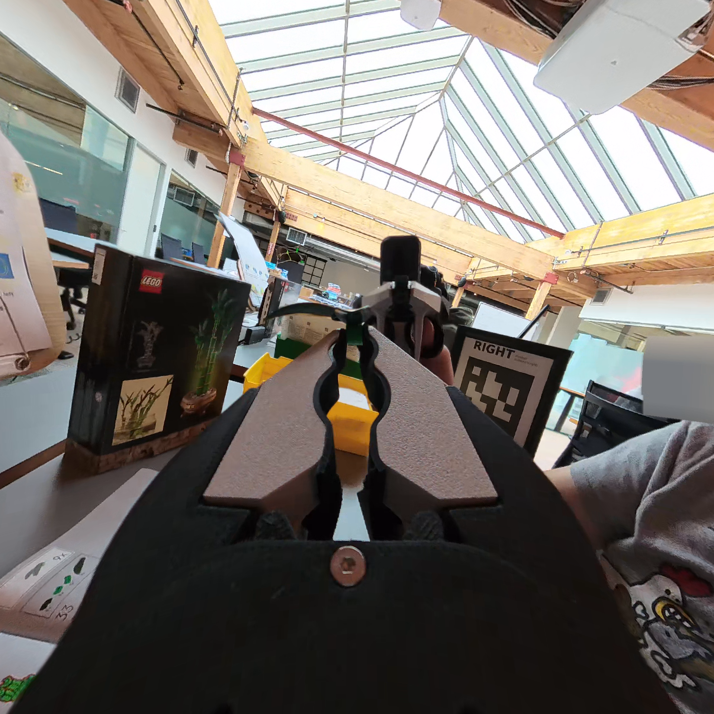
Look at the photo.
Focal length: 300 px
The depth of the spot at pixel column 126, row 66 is 448 cm.
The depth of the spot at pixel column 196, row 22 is 379 cm.
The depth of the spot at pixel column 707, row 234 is 430 cm.
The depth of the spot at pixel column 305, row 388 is 10 cm.
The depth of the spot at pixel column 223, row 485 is 7 cm.
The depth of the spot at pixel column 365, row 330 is 13 cm.
